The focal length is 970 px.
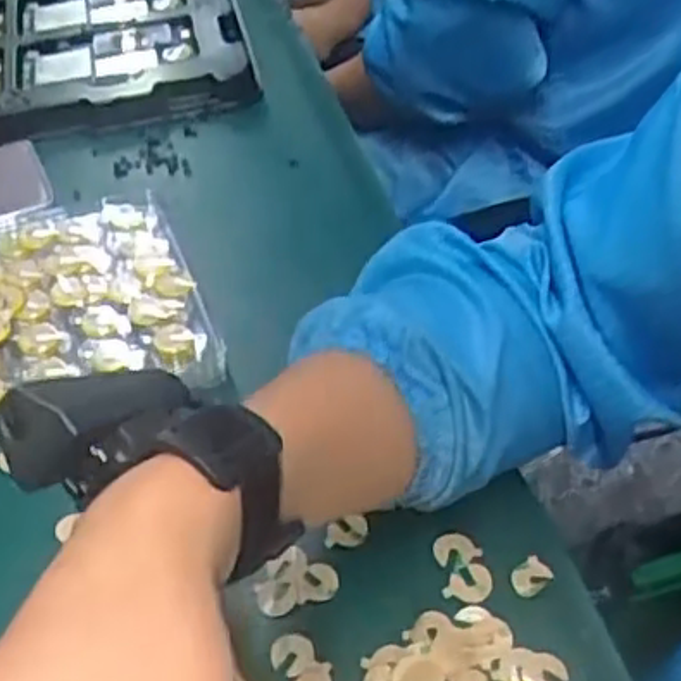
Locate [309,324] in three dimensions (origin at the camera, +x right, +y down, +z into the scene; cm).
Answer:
(-1.3, -0.6, 41.4)

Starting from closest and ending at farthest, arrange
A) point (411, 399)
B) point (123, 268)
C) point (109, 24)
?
1. point (411, 399)
2. point (123, 268)
3. point (109, 24)

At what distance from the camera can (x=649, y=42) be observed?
75.8cm

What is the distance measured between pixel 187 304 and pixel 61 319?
6.4cm

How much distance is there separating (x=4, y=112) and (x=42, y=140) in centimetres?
4.4

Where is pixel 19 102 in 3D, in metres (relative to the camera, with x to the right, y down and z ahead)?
(-0.221, -0.164, 0.678)

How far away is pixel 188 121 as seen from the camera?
667 millimetres

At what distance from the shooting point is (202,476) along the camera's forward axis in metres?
0.30

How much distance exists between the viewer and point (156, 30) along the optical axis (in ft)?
2.43

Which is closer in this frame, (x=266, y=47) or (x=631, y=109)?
(x=266, y=47)

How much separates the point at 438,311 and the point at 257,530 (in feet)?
0.43

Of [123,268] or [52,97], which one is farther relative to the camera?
[52,97]

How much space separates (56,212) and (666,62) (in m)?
0.49

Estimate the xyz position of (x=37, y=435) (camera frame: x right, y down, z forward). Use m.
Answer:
(-0.100, 0.031, 0.320)

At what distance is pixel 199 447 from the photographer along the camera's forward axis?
30.7 cm

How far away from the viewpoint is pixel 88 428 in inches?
12.55

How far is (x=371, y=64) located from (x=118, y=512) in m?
0.57

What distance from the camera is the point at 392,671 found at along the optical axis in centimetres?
38.5

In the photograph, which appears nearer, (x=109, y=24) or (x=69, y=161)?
(x=69, y=161)

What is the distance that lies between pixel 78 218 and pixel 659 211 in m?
0.33

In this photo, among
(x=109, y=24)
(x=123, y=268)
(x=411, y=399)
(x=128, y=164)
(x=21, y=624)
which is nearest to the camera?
(x=21, y=624)

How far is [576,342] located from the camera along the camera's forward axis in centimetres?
41.0

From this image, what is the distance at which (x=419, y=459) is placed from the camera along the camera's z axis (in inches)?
15.10
